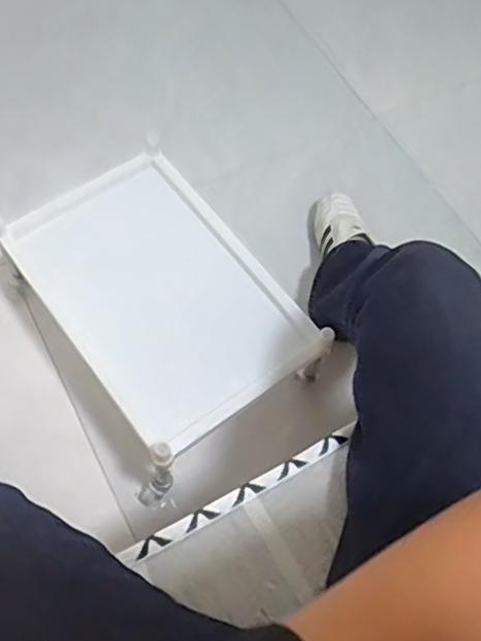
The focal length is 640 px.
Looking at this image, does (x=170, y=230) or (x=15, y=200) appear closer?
(x=170, y=230)

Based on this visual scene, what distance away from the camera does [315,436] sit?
98.8cm

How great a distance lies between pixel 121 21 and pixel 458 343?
3.964 feet

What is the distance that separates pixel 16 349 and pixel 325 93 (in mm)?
777

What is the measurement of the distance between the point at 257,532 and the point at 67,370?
0.551 metres

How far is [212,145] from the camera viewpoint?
1.284 metres

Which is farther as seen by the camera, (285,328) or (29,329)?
(29,329)

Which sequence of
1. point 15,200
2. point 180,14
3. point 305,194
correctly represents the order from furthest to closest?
1. point 180,14
2. point 305,194
3. point 15,200

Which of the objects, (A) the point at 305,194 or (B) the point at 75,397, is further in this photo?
(A) the point at 305,194

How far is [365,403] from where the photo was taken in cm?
55.8

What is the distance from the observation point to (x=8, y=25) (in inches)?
53.53

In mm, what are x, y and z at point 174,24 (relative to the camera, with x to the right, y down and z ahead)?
(-145, -648, 1398)

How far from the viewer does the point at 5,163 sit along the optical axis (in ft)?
3.889

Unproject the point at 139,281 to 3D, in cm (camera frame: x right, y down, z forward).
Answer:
(-15.4, -5.9, 96.8)

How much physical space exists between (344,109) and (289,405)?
2.048ft

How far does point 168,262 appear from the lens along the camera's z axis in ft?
3.196

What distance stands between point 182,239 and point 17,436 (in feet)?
1.253

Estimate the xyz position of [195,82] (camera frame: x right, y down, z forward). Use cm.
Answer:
(-9.1, -48.5, 130.3)

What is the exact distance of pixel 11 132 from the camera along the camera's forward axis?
1232mm

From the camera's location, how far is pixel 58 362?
3.294ft

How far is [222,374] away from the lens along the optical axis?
927 millimetres

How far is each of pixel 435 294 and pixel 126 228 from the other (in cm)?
55.9

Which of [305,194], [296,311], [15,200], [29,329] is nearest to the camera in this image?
[296,311]
